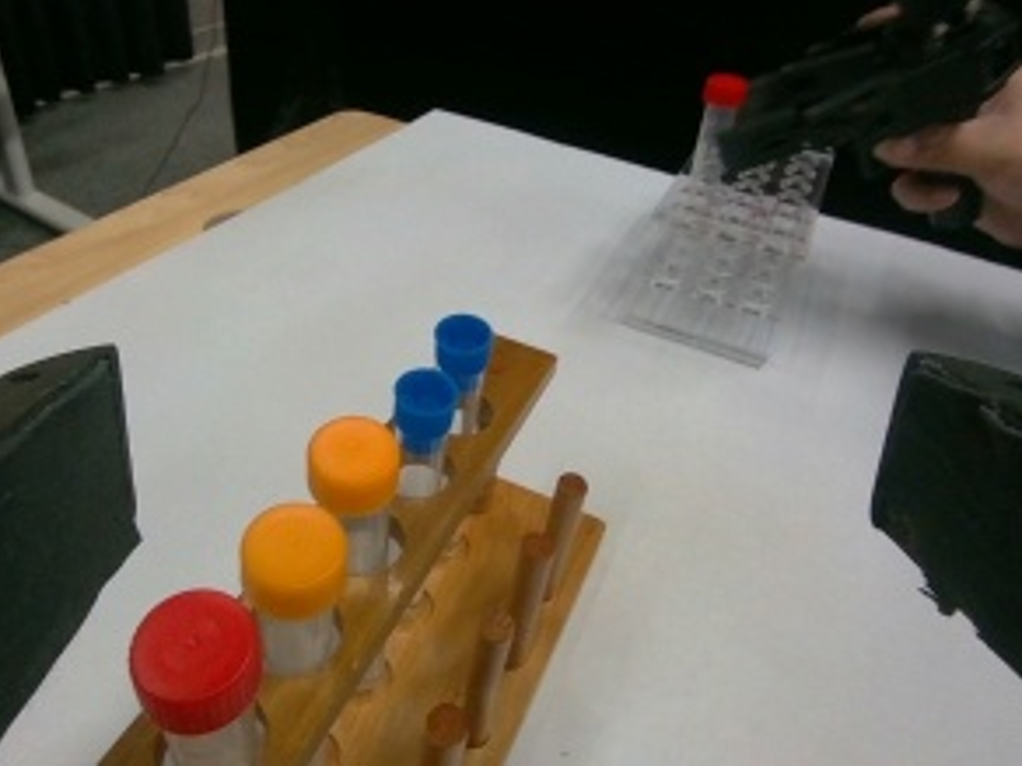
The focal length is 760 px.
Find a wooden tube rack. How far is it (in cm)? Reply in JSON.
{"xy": [439, 624], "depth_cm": 26.1}
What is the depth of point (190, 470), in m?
0.329
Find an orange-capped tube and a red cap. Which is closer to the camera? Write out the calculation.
Orange-capped tube: at (292, 543), depth ≈ 14.7 cm
Red cap: at (197, 641), depth ≈ 12.5 cm
Depths: 12.5 < 14.7
Closer to the camera: red cap
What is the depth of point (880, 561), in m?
0.314
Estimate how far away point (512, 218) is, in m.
0.539
